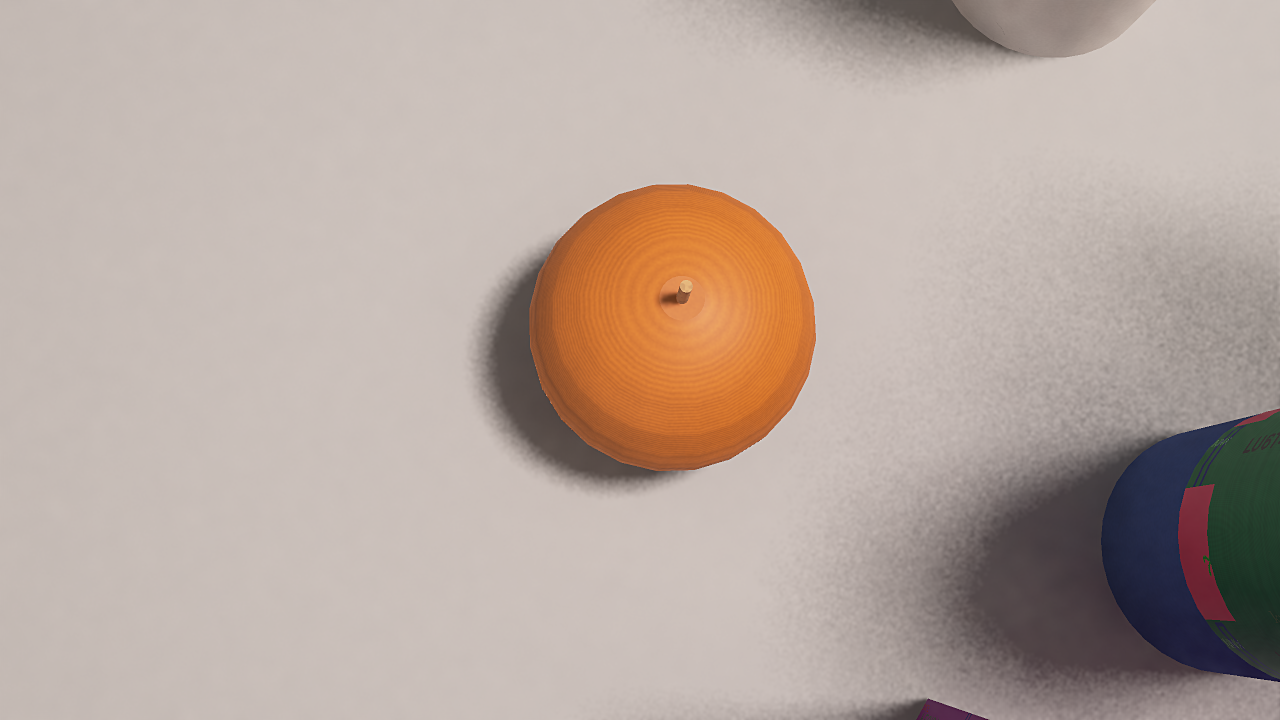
### Depth of the spot at pixel column 759, row 308 from the viewer? A rough figure will do.
Around 0.25 metres.

### What is the depth value of the spot at pixel column 1276, row 282? A rough figure will do.
Around 0.32 metres.

### How far apart, point to point, are the spot at pixel column 652, row 187 and the spot at pixel column 1276, row 282? A rough figure will do.
Around 0.17 metres.

### What's the depth of the spot at pixel column 1116, row 539 in this frame? A rough figure will do.
Around 0.29 metres.

